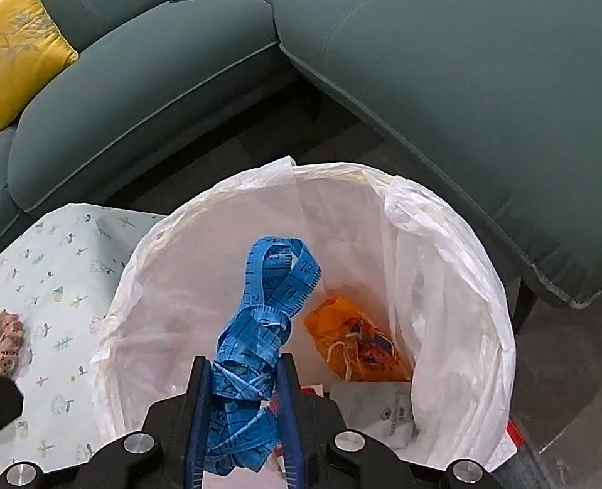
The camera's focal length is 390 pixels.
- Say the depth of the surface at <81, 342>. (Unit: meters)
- 0.276 meters
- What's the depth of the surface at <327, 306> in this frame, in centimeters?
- 37.3 centimeters
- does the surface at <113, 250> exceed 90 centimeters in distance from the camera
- no
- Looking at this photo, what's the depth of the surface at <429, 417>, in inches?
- 11.5 inches
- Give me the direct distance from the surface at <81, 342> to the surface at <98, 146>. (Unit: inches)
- 22.3 inches
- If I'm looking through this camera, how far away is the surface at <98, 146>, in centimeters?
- 70.6 centimeters
